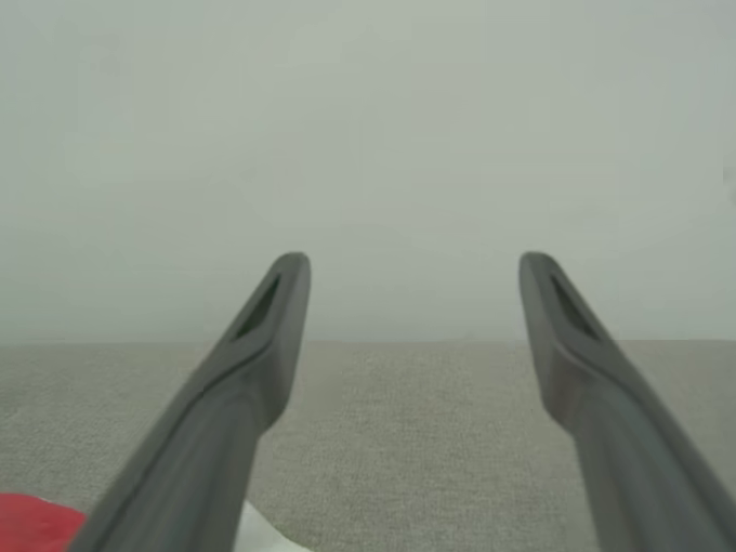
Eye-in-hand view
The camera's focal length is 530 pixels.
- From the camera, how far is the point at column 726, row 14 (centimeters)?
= 48.7
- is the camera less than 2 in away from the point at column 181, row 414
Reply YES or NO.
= NO
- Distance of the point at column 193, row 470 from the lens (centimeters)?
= 6.9
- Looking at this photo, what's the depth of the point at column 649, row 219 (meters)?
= 0.577
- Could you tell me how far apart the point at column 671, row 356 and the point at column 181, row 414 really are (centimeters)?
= 46.1
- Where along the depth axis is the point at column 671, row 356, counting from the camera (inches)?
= 17.1
